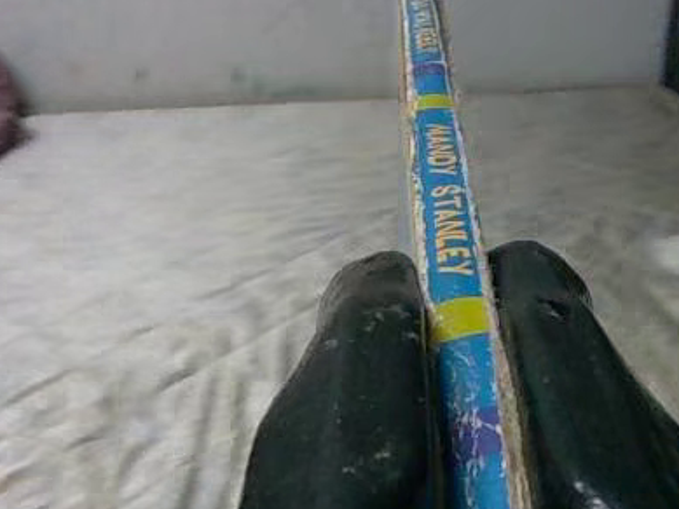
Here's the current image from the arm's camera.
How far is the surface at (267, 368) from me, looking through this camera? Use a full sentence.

Along the camera's viewing axis, the surface at (267, 368) is 704 mm out.

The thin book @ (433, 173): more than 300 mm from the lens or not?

Nope

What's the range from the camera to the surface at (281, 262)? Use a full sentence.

The camera sees the surface at (281, 262) at a depth of 870 mm.

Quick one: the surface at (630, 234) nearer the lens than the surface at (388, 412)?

Nope

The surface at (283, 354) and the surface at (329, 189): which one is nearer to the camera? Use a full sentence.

Between the surface at (283, 354) and the surface at (329, 189), the lens is nearest to the surface at (283, 354).

